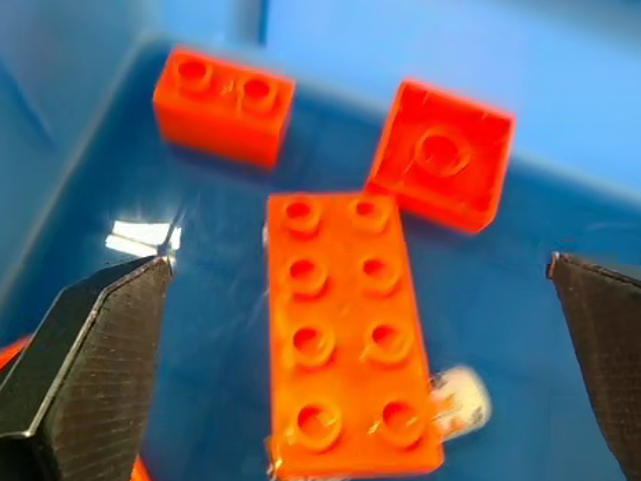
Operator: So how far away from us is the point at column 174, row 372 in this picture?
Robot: 13.3 cm
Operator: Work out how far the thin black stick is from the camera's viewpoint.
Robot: no thin black stick in this image
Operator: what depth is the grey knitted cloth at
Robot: not visible
